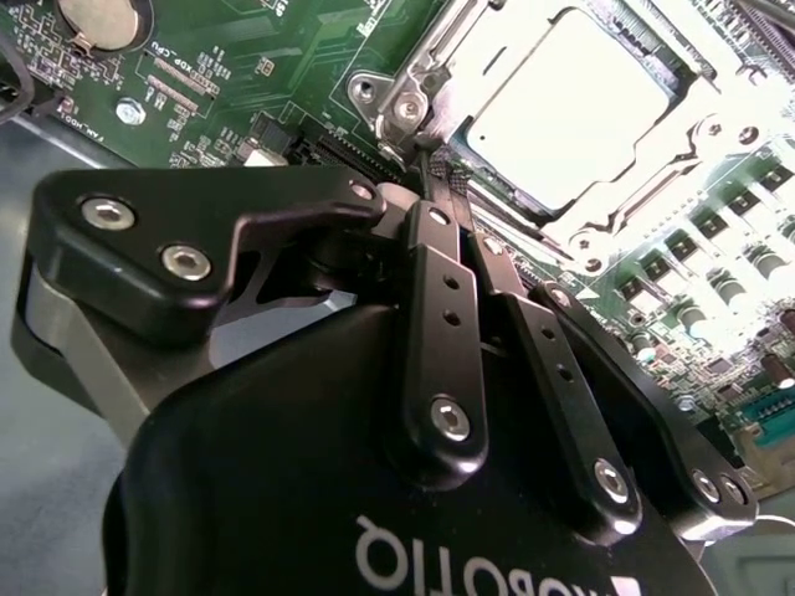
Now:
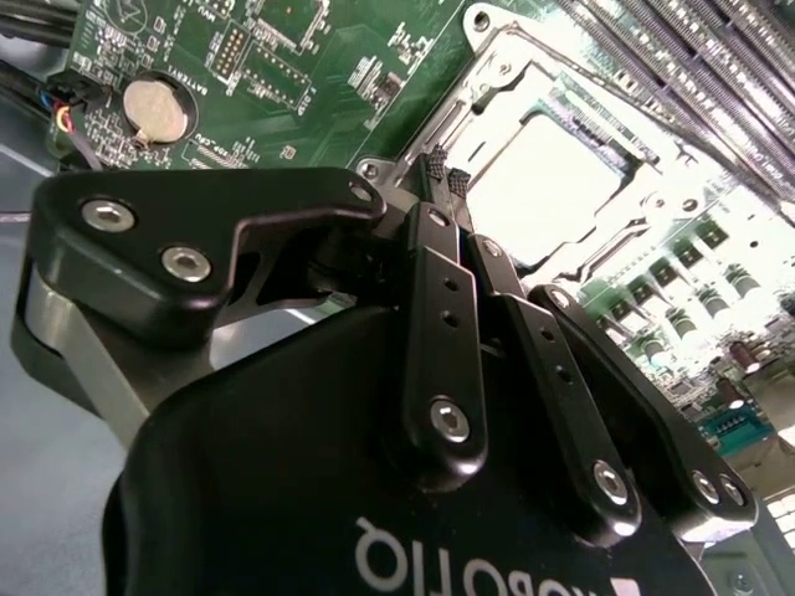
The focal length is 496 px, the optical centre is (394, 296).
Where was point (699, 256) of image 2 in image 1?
[756, 201]
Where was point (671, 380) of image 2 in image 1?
[709, 356]
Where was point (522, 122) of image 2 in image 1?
[551, 21]
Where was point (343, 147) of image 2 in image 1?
[332, 59]
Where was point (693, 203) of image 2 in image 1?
[753, 132]
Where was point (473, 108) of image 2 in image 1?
[491, 3]
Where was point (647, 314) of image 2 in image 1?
[688, 275]
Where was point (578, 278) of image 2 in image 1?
[609, 228]
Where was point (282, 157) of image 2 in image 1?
[258, 72]
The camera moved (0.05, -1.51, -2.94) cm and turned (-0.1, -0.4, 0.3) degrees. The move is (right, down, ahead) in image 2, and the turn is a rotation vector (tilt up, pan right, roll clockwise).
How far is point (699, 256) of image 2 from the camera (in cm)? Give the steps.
Match in image 1: (756, 201)
Lens distortion: small
Without the rotation = (756, 201) rotated by (0.1, 0.4, -0.3) degrees = (761, 198)
Parallax in x = 761 - 699 = 62 px
Pixels from centre = 761 - 394 = 367 px
Depth = (focal length × move right - pixels from centre × move ahead) / parallax = (496 × 0.05 - 367 × (-2.94)) / 62 = (24.8 - (-1078.98)) / 62 = 1103.78 / 62 = 17.8 cm
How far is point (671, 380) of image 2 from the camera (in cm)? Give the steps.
Match in image 1: (709, 356)
Lens distortion: small
Without the rotation = (709, 356) rotated by (0.1, 0.4, -0.3) degrees = (714, 354)
Parallax in x = 714 - 671 = 43 px
Pixels from centre = 714 - 394 = 320 px
Depth = (focal length × move right - pixels from centre × move ahead) / parallax = (496 × 0.05 - 320 × (-2.94)) / 43 = (24.8 - (-940.8)) / 43 = 965.6 / 43 = 22.5 cm
